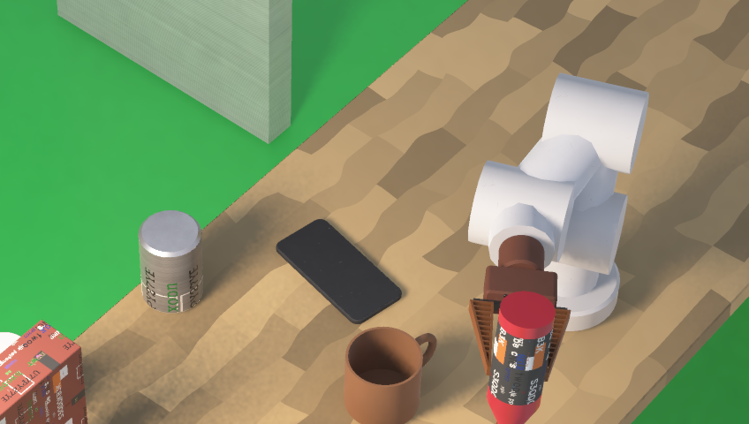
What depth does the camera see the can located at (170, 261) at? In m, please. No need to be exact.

2.9 m.

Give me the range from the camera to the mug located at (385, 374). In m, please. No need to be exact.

2.9 m.

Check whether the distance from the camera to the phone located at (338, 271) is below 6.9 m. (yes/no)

Yes.

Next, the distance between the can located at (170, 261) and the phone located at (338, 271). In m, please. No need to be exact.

0.2 m.

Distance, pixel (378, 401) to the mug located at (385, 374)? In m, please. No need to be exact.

0.1 m.

